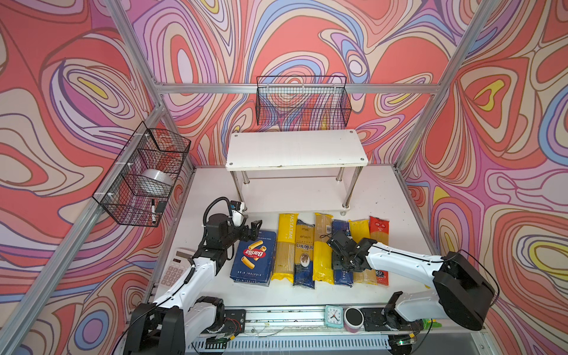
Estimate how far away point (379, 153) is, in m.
1.240
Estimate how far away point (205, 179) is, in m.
1.265
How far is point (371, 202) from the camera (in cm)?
107.8
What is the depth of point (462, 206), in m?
0.824
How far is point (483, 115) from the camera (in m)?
0.743
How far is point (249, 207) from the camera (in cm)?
98.2
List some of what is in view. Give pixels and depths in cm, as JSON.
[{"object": "yellow Pastatime spaghetti bag", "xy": [285, 250], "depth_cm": 89.2}, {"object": "teal alarm clock", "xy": [333, 314], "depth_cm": 74.7}, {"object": "pink round speaker", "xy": [353, 317], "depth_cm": 71.0}]
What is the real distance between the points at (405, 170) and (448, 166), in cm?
34.8
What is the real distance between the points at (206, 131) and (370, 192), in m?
0.901
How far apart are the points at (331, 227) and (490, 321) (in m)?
0.603
